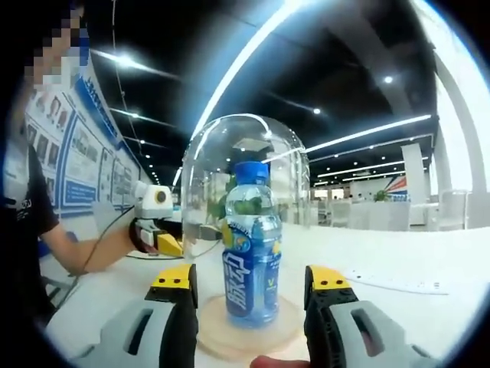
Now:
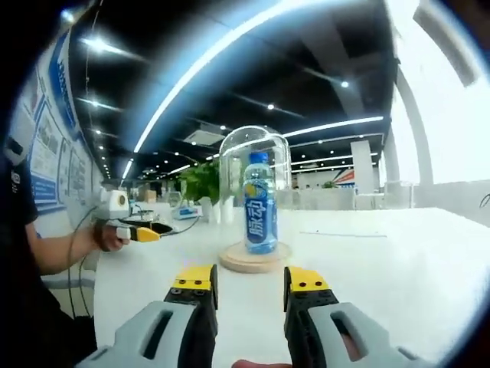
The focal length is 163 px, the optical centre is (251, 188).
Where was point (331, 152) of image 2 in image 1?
[383, 158]
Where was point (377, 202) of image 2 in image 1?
[430, 214]
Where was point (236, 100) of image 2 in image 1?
[280, 104]
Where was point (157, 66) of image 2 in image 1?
[191, 74]
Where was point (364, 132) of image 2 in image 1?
[414, 134]
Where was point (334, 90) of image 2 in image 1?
[378, 87]
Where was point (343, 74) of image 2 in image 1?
[383, 68]
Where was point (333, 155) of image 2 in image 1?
[385, 161]
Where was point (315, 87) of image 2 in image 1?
[358, 86]
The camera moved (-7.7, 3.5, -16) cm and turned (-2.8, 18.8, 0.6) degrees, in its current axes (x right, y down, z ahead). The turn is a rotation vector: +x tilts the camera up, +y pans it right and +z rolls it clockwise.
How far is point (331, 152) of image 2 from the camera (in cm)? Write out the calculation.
Match in image 1: (383, 158)
Lens distortion: too large to triangulate
Depth ≈ 501.4 cm
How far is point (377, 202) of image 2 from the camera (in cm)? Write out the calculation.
Match in image 1: (430, 214)
Lens distortion: too large to triangulate
Depth ≈ 218.6 cm
